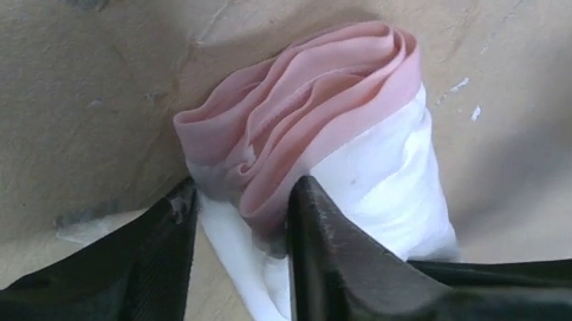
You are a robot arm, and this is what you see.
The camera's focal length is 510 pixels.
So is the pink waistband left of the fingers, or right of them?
right
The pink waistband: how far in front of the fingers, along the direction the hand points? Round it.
0.01 metres
